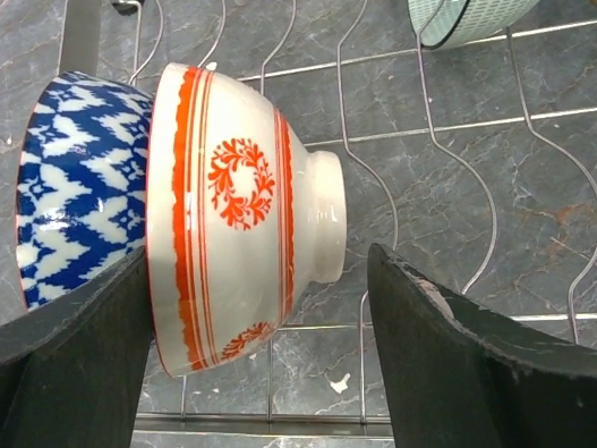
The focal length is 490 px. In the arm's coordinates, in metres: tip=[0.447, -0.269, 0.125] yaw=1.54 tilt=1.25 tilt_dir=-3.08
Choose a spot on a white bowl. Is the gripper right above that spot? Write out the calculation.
White bowl: at (244, 194)
Where the gripper would land: (260, 256)
Offset right in the image ≈ 0.000 m
Offset up in the image ≈ 0.014 m
Image right, in the arm's axes = (cos(yaw), sin(yaw)) = (cos(1.54), sin(1.54)) = (0.031, 1.000)
Image up, in the arm's axes = (-sin(yaw), cos(yaw)) = (-1.000, 0.031)
Move = offset right × image right + offset up × image up = 0.000 × (0.031, 1.000) + 0.014 × (-1.000, 0.031) = (-0.014, 0.000) m
New position = tip + move = (0.447, -0.269) + (-0.014, 0.000) = (0.433, -0.269) m
Length of the move = √((-0.014)² + 0.000²) = 0.014 m
Lined up (within 0.02 m)? 0.014 < 0.02, so yes
